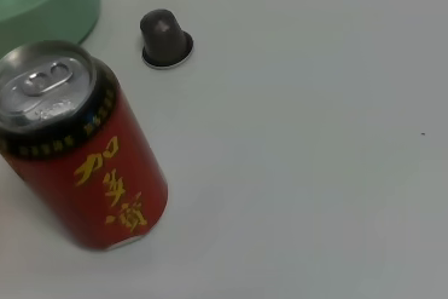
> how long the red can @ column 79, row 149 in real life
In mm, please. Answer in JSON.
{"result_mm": 118}
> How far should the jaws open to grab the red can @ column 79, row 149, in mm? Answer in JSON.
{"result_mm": 61}
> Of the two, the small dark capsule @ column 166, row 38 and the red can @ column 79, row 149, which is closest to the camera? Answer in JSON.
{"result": "red can"}
